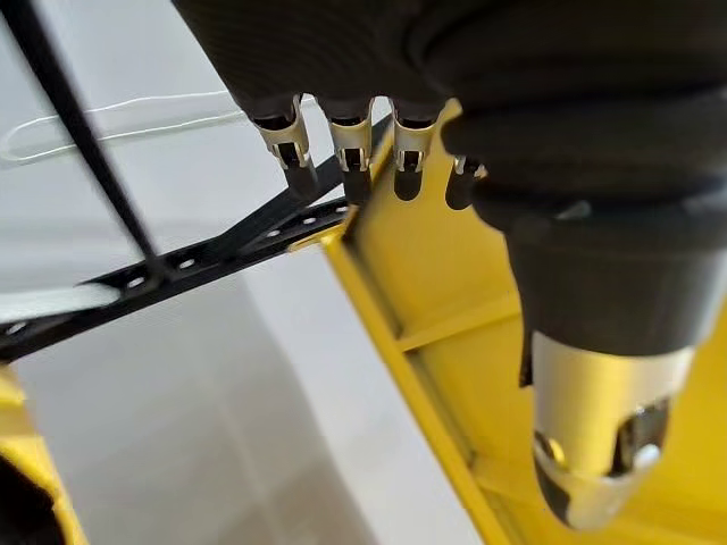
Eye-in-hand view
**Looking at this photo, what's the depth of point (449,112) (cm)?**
18.5

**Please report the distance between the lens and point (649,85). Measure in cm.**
4.7

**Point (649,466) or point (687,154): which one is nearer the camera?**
point (687,154)

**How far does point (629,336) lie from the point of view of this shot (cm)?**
6.2

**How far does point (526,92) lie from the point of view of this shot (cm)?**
5.5

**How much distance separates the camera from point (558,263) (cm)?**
6.2

